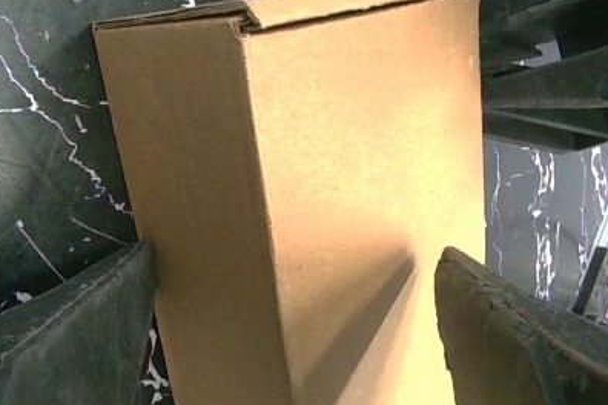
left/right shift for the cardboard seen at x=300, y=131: Right: 2 mm.
